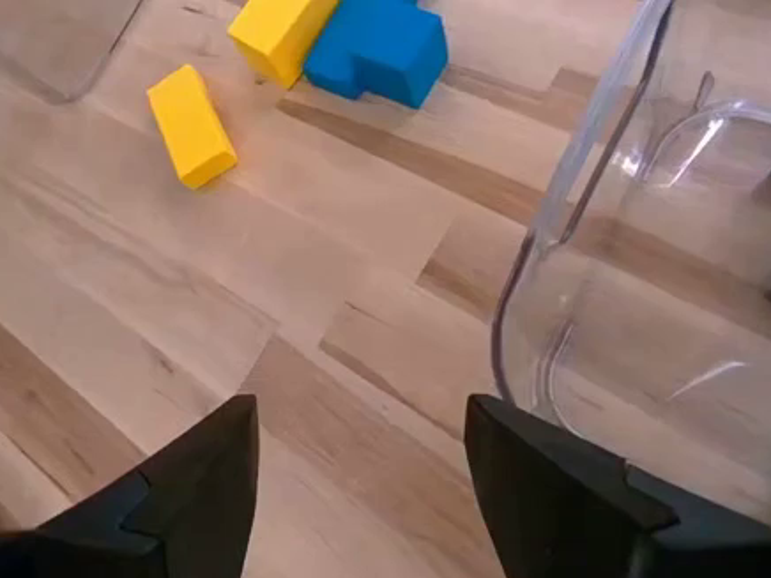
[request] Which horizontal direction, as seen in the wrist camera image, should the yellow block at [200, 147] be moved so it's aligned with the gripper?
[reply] right
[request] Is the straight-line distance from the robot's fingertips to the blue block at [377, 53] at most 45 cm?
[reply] Yes.
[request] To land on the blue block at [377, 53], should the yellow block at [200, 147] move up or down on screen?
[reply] up
